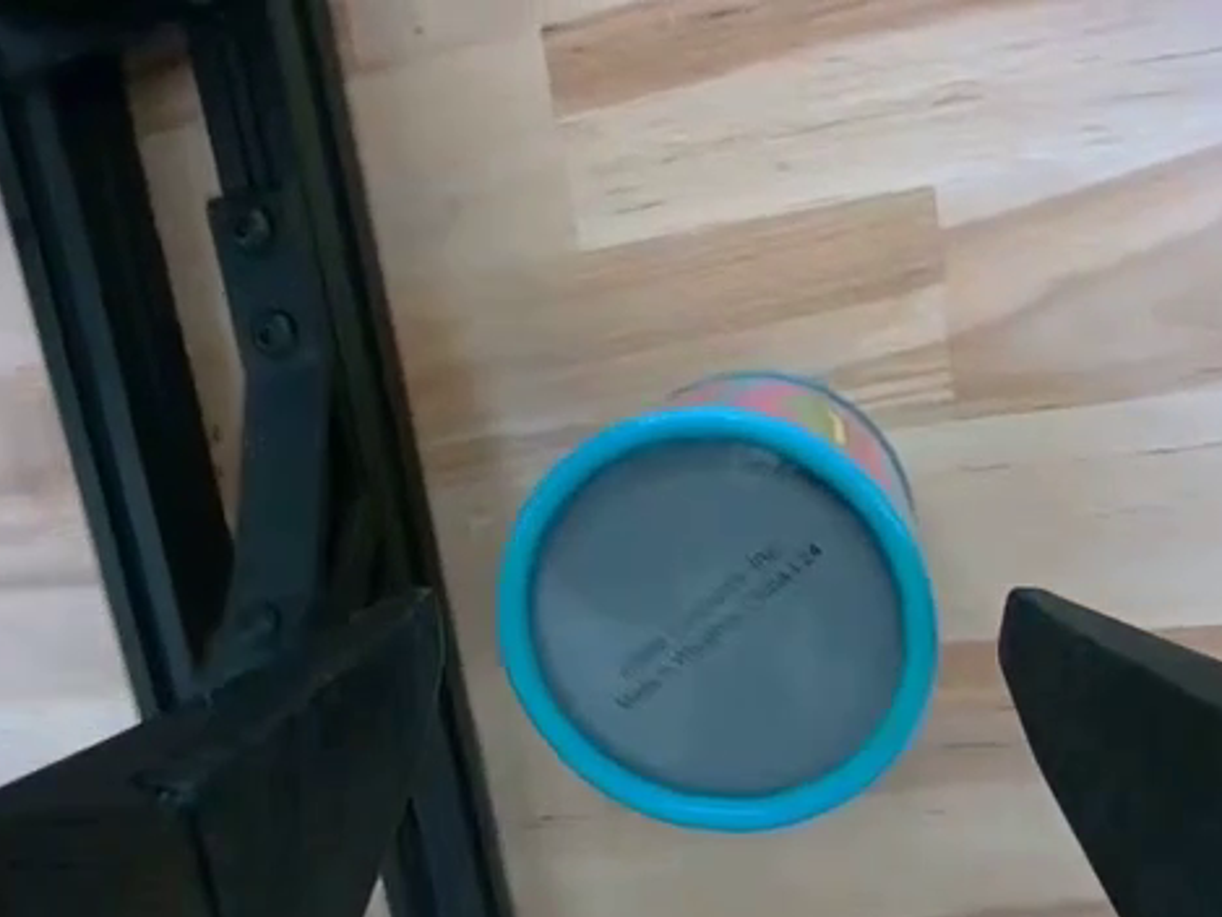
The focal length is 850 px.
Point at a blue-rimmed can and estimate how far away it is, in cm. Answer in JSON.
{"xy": [717, 626], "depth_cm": 12.4}
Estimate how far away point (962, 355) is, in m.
0.160
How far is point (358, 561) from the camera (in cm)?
16.2
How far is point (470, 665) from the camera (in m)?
0.201
